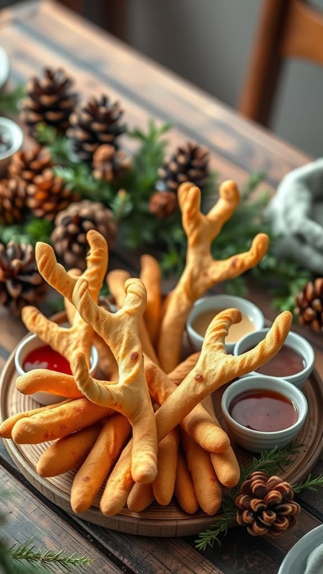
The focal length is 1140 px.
Operator: Would the pine cone near [78, 230] make it through a 41 millimetres-wide passage? Reply YES or NO.
Robot: NO.
Operator: Would the bowl of red sauce near [263, 412] make it through a 30 millimetres-wide passage? Reply YES or NO.
Robot: NO.
Operator: Would the white ceramic bowl near [260, 436] make it through a 100 millimetres-wide passage? Reply YES or NO.
Robot: YES.
